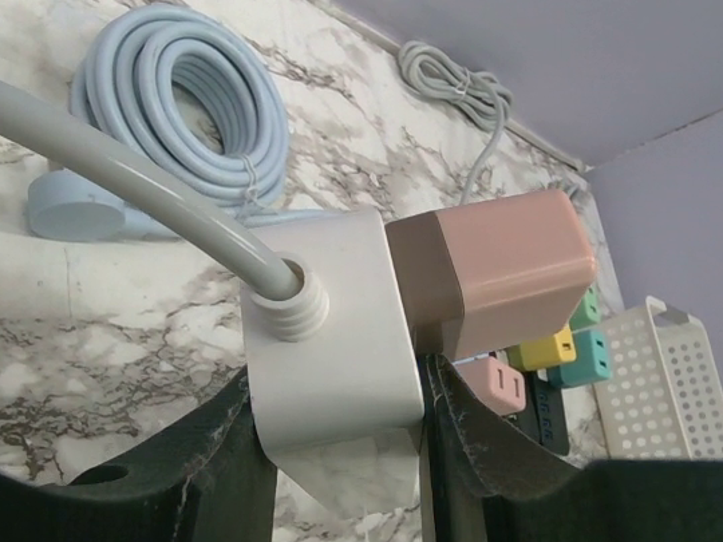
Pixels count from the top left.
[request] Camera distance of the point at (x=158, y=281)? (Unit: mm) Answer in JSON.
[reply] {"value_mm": 286}
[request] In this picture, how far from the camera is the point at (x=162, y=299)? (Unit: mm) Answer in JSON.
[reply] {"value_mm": 285}
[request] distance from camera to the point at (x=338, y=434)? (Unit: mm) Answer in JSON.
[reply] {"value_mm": 108}
